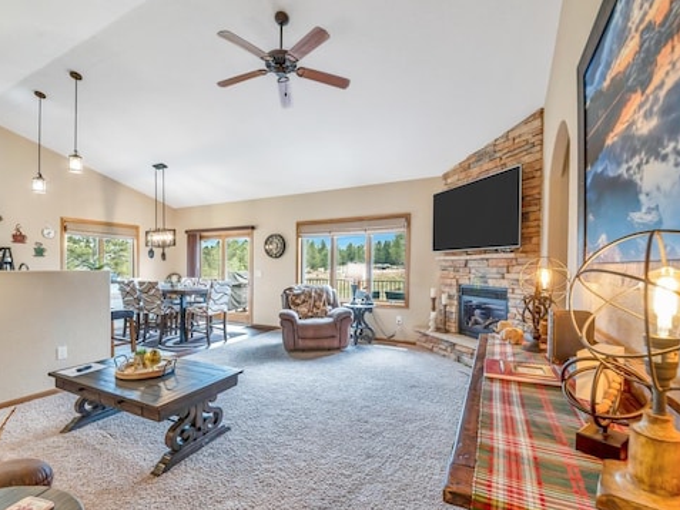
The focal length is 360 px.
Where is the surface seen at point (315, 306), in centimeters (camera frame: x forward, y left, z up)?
(560, 40, -80)

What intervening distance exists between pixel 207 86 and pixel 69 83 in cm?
174

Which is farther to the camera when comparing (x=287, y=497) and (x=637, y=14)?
(x=287, y=497)

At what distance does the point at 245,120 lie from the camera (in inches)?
173

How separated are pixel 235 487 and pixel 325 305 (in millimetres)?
3653

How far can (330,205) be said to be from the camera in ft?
20.8

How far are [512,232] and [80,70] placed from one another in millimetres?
5047

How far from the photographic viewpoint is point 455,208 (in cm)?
491

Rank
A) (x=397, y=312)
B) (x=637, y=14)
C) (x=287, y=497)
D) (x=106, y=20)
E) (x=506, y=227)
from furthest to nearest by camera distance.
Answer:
(x=397, y=312) > (x=506, y=227) > (x=106, y=20) > (x=287, y=497) > (x=637, y=14)

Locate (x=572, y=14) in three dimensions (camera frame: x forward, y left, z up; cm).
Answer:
(234, -145, 152)

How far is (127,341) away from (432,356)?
15.3 feet

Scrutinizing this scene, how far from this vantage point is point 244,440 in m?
2.59

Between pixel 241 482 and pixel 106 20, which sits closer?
pixel 241 482

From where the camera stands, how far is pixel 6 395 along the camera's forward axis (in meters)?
3.05

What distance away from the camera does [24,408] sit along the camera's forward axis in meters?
3.02

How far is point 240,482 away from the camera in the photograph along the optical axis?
2123 millimetres

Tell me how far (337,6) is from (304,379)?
11.6 feet

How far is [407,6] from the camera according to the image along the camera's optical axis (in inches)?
106

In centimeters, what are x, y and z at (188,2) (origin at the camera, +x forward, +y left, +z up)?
(278, 123, 205)

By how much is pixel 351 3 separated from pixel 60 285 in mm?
3722

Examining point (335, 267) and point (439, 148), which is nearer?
point (439, 148)

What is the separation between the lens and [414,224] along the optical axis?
5707 millimetres

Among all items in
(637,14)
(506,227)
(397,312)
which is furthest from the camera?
(397,312)
